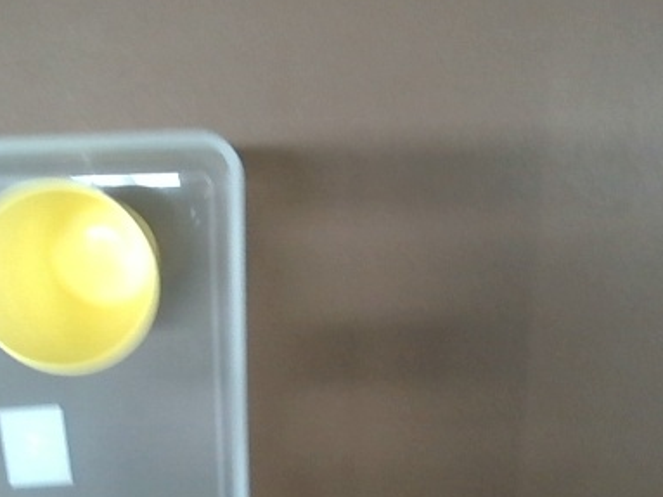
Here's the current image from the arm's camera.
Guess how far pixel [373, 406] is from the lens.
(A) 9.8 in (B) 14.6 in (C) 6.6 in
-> (B) 14.6 in
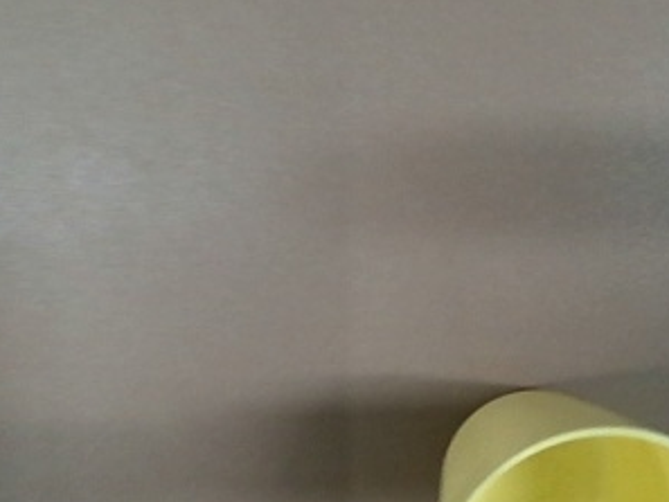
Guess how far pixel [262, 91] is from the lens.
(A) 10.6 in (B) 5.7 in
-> (A) 10.6 in
